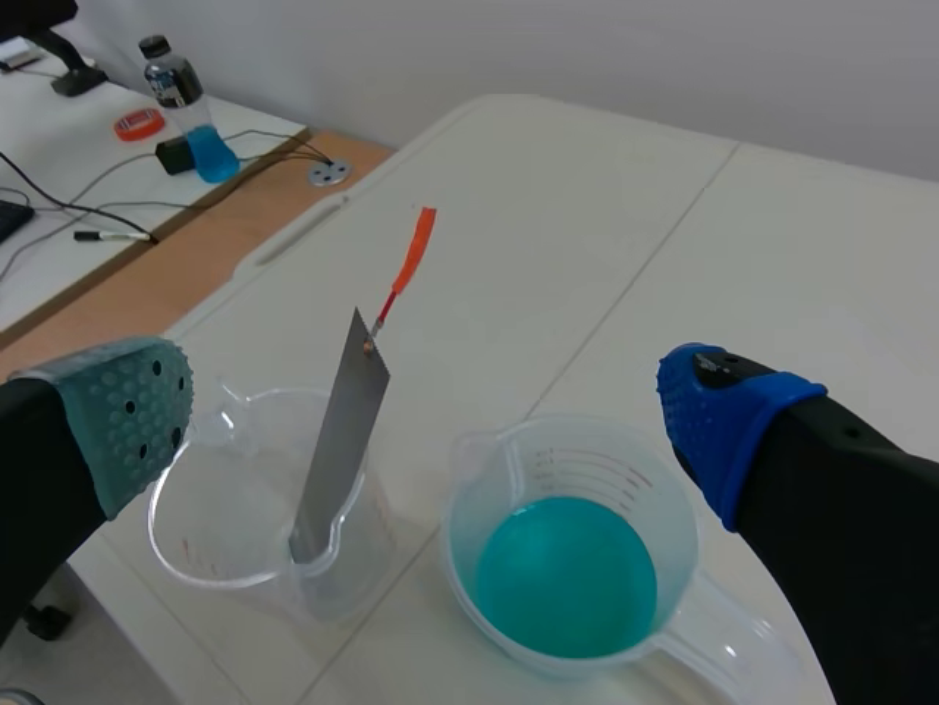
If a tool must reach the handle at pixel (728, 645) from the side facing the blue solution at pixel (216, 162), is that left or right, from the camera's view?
left
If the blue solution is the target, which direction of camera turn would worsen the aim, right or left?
right
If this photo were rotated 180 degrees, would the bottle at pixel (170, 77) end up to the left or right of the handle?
right
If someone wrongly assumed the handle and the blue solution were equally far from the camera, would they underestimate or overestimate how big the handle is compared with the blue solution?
overestimate
